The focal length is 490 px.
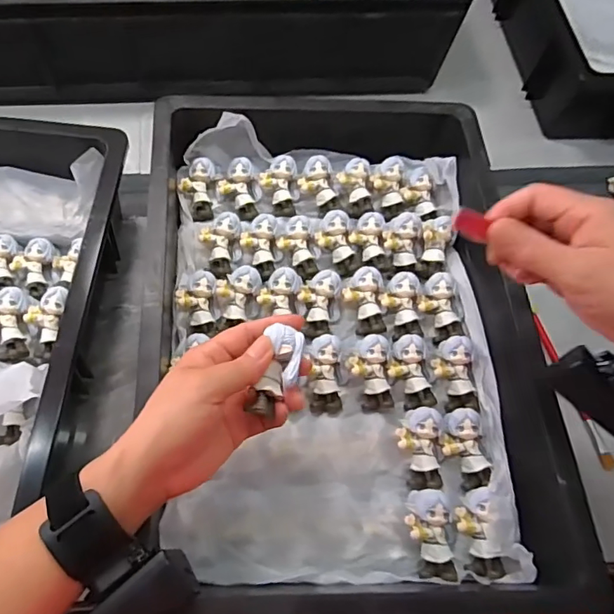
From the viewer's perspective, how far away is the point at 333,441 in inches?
15.70

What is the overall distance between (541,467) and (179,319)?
0.30 m

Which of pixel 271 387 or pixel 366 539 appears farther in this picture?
pixel 366 539

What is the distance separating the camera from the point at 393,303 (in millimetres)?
457

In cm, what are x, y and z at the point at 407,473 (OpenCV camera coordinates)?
(7.8, 13.8, 40.1)

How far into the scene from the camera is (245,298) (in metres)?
0.43

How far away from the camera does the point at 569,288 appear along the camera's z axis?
1.040 feet

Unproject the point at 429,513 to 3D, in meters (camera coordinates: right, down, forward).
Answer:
(0.088, 0.156, 0.368)

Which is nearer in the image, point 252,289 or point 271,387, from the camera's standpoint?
point 271,387

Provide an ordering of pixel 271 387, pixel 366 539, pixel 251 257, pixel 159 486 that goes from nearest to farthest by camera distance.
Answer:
pixel 159 486 → pixel 271 387 → pixel 366 539 → pixel 251 257

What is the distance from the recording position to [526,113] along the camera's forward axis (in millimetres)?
682

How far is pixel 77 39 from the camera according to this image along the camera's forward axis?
0.51 m

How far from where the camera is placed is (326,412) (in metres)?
0.42

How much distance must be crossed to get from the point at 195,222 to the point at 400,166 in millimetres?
213

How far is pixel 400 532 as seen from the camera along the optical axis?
377mm

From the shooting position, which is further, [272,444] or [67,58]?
[67,58]

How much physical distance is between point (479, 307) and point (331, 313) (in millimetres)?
132

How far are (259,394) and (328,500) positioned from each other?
0.13 m

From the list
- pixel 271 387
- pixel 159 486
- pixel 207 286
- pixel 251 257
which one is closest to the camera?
pixel 159 486

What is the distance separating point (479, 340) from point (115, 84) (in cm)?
48.7

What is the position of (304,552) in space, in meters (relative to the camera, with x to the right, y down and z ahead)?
(-0.003, 0.187, 0.355)

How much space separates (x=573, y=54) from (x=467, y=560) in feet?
1.75

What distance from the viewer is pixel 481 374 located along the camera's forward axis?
43.8 cm
